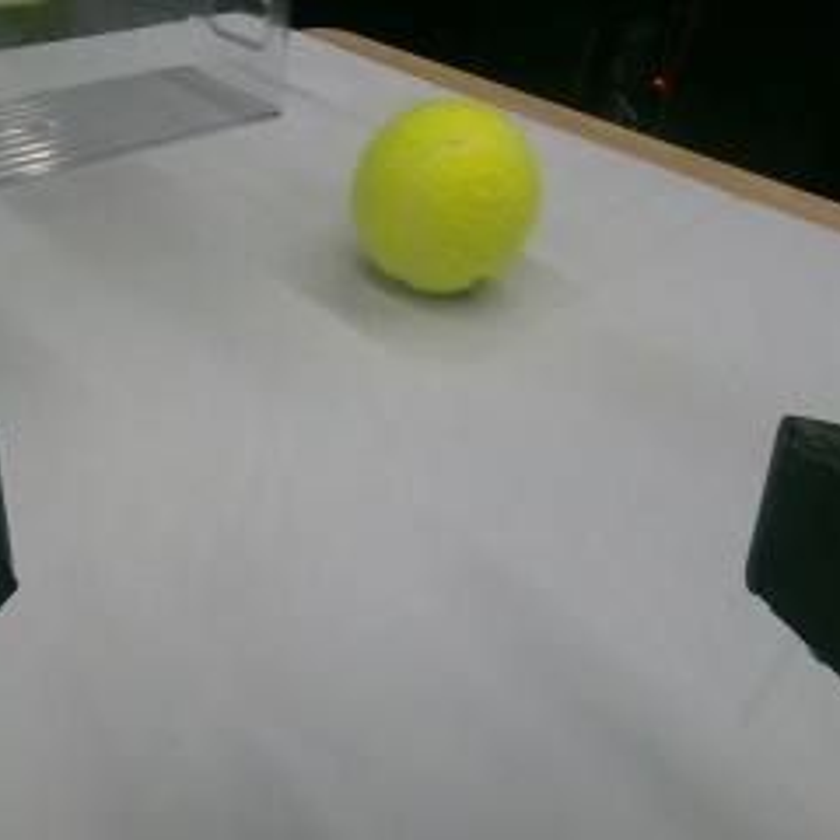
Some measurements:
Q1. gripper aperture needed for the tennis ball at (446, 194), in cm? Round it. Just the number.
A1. 6

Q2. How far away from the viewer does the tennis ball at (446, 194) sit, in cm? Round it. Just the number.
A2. 24

